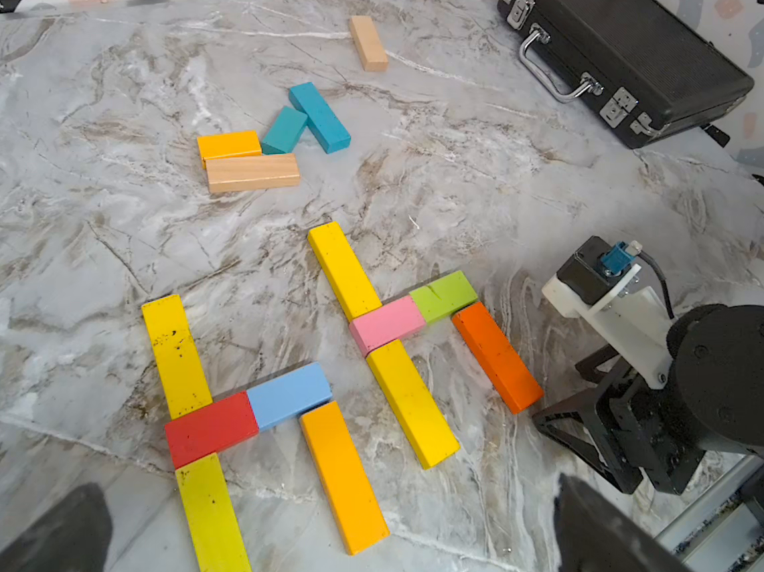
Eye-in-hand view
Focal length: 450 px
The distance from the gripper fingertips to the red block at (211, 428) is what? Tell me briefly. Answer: It's 24.6 cm.
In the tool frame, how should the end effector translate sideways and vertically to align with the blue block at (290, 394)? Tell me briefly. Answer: It's 2.9 cm left and 15.6 cm down.
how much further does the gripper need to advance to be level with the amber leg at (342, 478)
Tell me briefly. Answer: 15.1 cm from the fingertips.
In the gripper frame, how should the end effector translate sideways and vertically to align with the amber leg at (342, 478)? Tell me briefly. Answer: Move the gripper 0.9 cm right and 18.8 cm down.
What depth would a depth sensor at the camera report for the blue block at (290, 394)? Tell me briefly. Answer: It's 33.7 cm away.
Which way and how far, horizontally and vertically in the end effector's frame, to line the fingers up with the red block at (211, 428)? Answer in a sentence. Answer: It's 8.2 cm left and 16.1 cm down in the gripper's frame.
